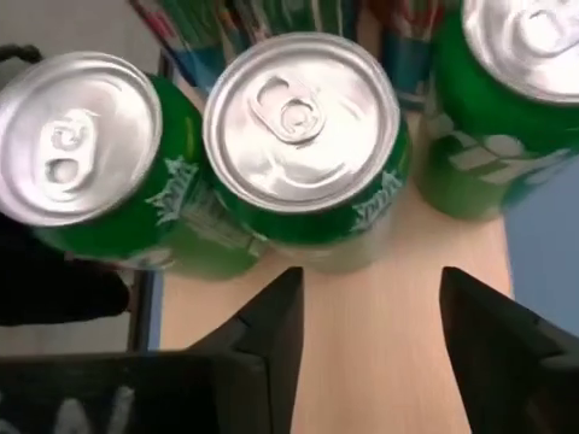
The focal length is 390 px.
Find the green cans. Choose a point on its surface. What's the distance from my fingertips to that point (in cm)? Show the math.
Where the fingertips would meet: at (375, 286), depth ≈ 10.9 cm
Green cans: at (298, 157), depth ≈ 10.8 cm
Forward = object depth − fingertip depth = 10.8 − 10.9 = -0.1 cm
Right of the fingertips ≈ -2.1 cm
Down from the fingertips ≈ -3.6 cm
Total distance = √(forward² + right² + down²) = √((-0.1)² + (-2.1)² + (-3.6)²) = 4.2 cm
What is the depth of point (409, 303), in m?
0.216
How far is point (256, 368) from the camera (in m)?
0.060
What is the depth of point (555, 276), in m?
0.289
